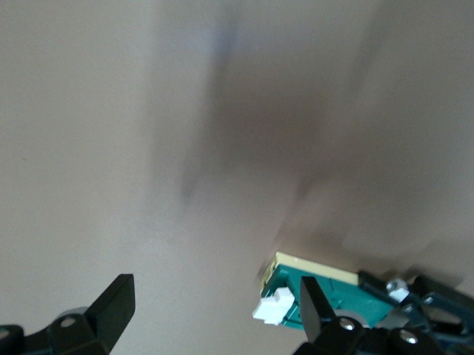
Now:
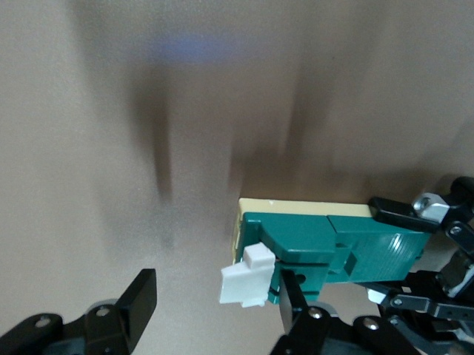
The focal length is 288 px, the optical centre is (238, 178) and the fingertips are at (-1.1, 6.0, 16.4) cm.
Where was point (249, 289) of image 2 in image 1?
[272, 314]
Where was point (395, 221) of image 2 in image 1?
[372, 292]
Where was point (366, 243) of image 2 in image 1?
[349, 302]
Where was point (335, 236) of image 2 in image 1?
[332, 293]
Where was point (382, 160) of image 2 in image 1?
[374, 250]
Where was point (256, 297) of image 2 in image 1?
[275, 319]
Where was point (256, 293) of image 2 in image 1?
[276, 317]
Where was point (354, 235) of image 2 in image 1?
[343, 295]
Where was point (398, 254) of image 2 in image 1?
[368, 313]
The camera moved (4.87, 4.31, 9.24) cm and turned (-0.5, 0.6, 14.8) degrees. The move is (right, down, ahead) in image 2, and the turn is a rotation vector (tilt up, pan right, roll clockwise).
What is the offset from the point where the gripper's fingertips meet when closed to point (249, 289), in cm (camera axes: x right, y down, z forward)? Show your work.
Match in image 1: (272, 314)
Lens distortion: small
With the camera's turn undone = (272, 314) rotated by (0.5, -0.6, -14.8) degrees = (302, 298)
Parallax in x = 302 - 249 = 53 px
Pixels from centre = 302 - 238 = 64 px
Depth = (focal length * move right - pixels from centre * move ahead) / parallax = (288 * 4.87 - 64 * 9.24) / 53 = (1402.56 - 591.36) / 53 = 811.2 / 53 = 15.3 cm
Right of the camera = (x - centre x) * depth / focal length = (249 - 238) * 15.3 / 288 = 0.6 cm
Down from the camera = (y - centre y) * depth / focal length = (289 - 178) * 15.3 / 288 = 5.9 cm
Offset = (right, down, depth) - fingertips = (0.6, 5.9, 15.3) - (-1.1, 6.0, 16.4) = (1.7, -0.1, -1.1) cm
Would the fingertips close on that exact spot? yes
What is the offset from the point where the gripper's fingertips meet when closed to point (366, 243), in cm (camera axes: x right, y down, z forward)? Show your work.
Match in image 1: (349, 302)
Lens distortion: small, but the point shifts too little to triangulate reliably
Depth by eye ≈ 17.0 cm
Right of the camera = (x - centre x) * depth / focal length = (366 - 238) * 17.0 / 288 = 7.6 cm
Down from the camera = (y - centre y) * depth / focal length = (243 - 178) * 17.0 / 288 = 3.8 cm
Offset = (right, down, depth) - fingertips = (7.6, 3.8, 17.0) - (-1.1, 6.0, 16.4) = (8.7, -2.2, 0.6) cm
Would the fingertips close on that exact spot? no
